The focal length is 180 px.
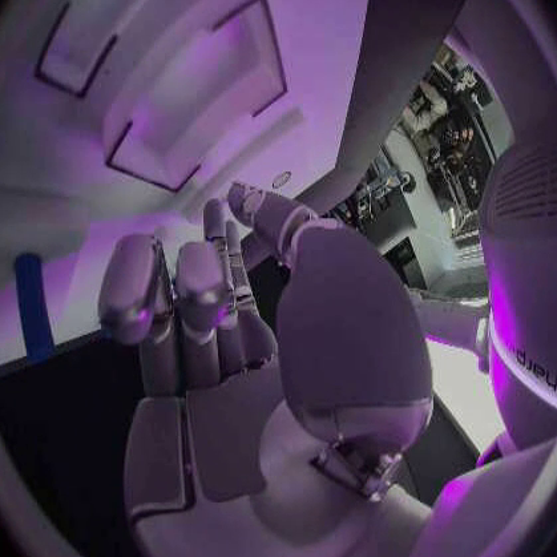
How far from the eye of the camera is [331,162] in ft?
0.75

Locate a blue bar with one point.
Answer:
(33, 307)

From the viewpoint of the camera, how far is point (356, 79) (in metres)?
0.10

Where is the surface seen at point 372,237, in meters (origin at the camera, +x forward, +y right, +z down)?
(1.457, 0.848, -0.285)

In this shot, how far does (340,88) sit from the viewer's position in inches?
3.91

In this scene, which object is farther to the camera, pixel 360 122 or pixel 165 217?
pixel 360 122

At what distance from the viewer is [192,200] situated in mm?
118

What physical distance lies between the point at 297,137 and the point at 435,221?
379.0 cm

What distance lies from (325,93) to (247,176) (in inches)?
3.11

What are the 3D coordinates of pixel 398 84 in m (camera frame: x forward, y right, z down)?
(0.125, 0.136, -0.171)

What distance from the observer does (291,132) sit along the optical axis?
0.390 ft

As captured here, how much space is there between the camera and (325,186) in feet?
1.10

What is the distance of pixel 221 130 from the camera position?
0.234ft

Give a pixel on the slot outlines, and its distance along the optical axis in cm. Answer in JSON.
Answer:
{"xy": [189, 92], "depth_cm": 4.8}

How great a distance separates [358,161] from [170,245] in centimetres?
35.1

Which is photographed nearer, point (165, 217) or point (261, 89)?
point (261, 89)

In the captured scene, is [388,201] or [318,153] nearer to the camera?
[318,153]

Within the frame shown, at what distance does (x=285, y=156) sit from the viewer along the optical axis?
143 mm

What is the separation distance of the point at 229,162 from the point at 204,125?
0.04 metres
